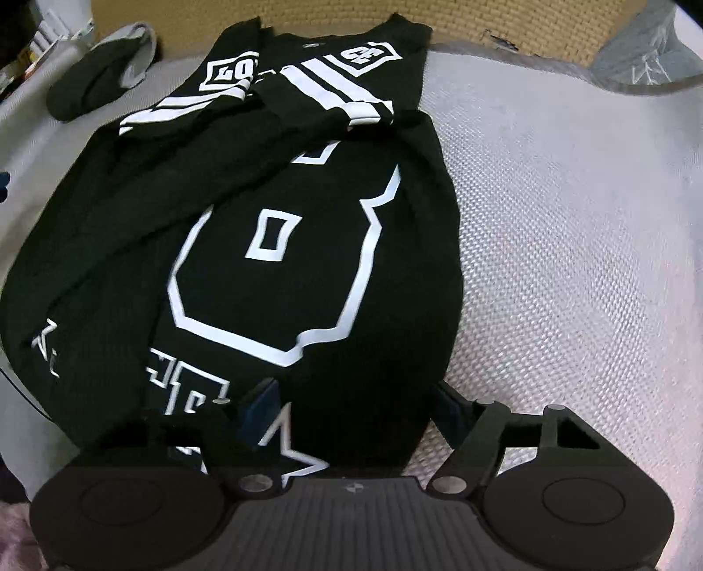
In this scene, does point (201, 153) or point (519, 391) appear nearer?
point (519, 391)

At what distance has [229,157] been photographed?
0.744ft

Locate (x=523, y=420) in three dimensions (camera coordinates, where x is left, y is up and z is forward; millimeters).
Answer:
(-48, -32, 80)

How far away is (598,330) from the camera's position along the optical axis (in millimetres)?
150

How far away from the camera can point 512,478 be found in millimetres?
53

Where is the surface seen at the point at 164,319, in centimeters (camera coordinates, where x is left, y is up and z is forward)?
(11.7, -0.8, 17.8)

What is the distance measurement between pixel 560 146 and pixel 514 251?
0.135 meters

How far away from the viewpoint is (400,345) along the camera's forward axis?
0.159m

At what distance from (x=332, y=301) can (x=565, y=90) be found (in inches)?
13.95

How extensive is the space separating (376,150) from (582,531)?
0.236m

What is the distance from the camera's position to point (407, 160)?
209 millimetres

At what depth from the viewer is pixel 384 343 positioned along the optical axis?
16.0 cm

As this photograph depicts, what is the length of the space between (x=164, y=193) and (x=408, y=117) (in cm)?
19.6

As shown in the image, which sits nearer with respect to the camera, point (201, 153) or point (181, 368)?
point (181, 368)

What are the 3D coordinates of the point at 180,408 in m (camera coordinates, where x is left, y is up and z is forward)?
(0.092, -0.054, 0.151)

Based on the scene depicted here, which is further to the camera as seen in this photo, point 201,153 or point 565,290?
point 201,153

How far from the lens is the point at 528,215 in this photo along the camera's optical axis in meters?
0.188

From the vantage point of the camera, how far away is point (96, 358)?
6.52 inches

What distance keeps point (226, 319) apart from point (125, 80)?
0.555 meters

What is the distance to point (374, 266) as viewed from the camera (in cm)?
18.1

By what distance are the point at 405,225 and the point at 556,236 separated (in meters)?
0.100
